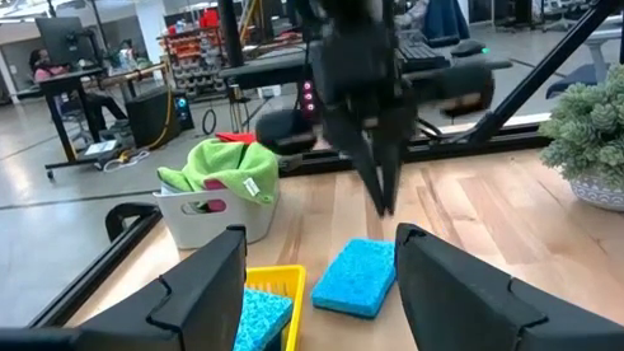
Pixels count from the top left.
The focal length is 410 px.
### Say which is nearer to the lens: the surface at x=46, y=290 or the surface at x=603, y=19.
The surface at x=603, y=19.

### Is the surface at x=131, y=117 less than 7000 mm away from where the picture was taken?
Yes.

### Estimate depth: the surface at x=237, y=73. Use mm. Roughly is fine.
1180 mm.

### Depth check: which is nearer the camera, the surface at x=33, y=41 or the surface at x=248, y=337?
The surface at x=248, y=337.

### How far is the surface at x=89, y=286 from where the picture was taken (mm)? Roughly is fine.
461 mm.

